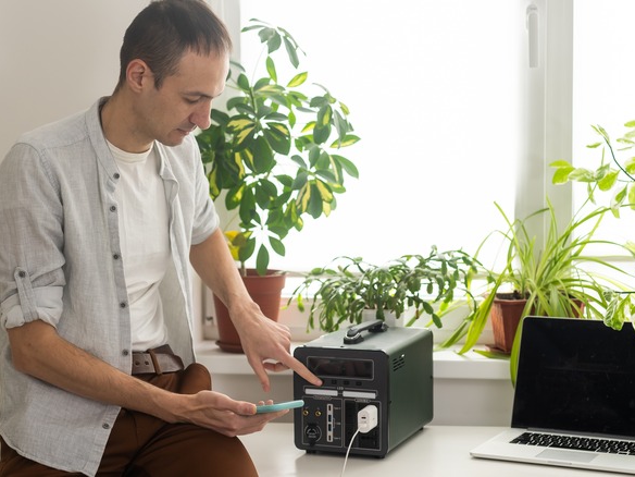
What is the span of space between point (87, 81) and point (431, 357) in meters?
1.05

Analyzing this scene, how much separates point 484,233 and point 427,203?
0.18m

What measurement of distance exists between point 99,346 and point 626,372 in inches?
44.8

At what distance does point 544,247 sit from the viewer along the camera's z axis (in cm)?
252

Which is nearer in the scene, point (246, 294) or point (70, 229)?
point (70, 229)

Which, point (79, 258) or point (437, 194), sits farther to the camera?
point (437, 194)

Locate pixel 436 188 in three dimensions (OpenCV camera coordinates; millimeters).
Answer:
(325, -135, 2564)

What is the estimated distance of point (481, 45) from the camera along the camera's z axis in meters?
2.52

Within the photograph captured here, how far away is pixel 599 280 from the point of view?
2.51m

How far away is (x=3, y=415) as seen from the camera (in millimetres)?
1796

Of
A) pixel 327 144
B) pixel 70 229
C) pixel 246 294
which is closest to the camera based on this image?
pixel 70 229

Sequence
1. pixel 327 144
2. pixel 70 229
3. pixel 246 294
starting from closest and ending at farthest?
1. pixel 70 229
2. pixel 246 294
3. pixel 327 144

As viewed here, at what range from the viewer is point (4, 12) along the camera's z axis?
212 cm

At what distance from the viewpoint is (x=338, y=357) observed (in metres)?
2.02

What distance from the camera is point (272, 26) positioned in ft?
8.22

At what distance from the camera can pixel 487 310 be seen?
2390 millimetres

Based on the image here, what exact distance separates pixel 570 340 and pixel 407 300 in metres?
0.42

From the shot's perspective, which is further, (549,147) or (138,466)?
(549,147)

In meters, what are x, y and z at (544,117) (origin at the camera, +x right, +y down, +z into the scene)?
(0.60, -0.32, 2.49)

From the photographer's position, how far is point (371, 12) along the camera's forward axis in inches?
100

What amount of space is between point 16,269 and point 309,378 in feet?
2.13

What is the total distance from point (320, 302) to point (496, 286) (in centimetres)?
49

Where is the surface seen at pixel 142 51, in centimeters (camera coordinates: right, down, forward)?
(-33, -35, 179)
